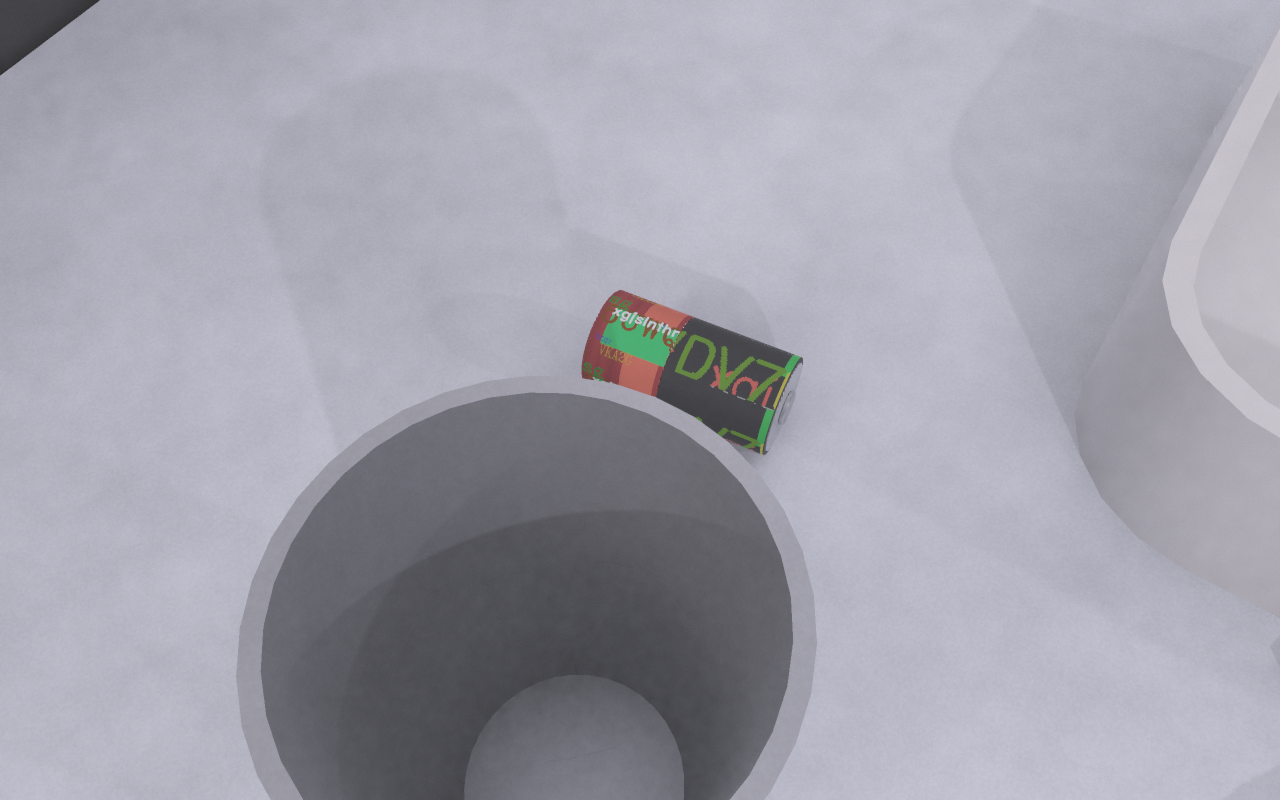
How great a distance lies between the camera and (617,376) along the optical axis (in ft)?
0.822

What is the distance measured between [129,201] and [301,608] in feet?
0.717

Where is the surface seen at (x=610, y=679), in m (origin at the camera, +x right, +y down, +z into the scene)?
(-0.006, 0.061, 0.223)

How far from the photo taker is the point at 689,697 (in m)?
0.196

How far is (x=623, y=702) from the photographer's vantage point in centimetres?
22.0

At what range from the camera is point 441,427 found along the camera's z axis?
0.492 ft

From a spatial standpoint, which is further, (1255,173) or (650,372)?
(1255,173)

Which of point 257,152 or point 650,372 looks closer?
point 650,372

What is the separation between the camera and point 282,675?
0.133 meters

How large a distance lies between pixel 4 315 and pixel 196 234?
5.6 centimetres

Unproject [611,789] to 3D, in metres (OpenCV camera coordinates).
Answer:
(-0.006, 0.081, 0.210)

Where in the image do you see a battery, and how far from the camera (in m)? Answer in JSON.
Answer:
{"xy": [694, 368], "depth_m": 0.243}

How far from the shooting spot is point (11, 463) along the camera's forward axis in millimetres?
259

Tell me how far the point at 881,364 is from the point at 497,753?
14.0cm

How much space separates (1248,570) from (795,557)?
0.492 ft

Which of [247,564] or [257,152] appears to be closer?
[247,564]

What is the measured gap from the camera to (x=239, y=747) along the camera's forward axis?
219 mm

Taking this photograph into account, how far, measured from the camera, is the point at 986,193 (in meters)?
0.308
